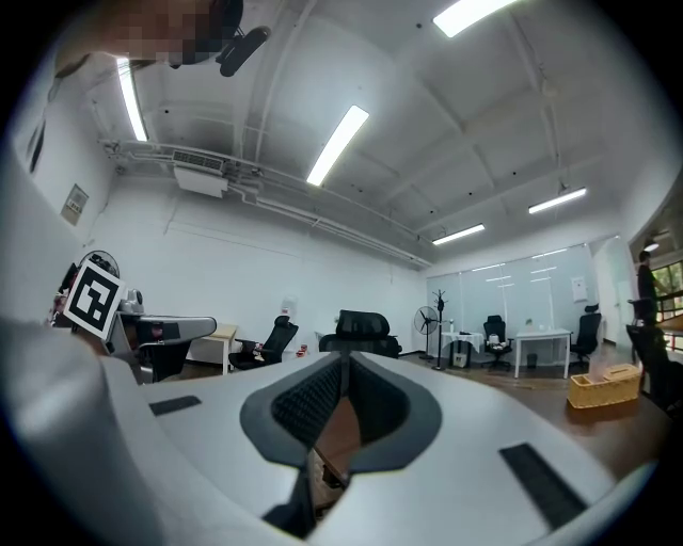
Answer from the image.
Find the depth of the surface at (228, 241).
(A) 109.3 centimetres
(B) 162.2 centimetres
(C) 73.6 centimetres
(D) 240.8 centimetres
(D)

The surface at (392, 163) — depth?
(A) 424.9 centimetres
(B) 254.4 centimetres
(B)

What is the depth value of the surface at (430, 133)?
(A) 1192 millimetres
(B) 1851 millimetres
(B)

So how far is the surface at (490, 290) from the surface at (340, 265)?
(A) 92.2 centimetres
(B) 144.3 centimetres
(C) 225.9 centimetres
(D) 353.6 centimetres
(D)

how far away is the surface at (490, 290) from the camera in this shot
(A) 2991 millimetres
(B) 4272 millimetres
(A)

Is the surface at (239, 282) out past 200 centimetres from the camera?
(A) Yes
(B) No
(A)

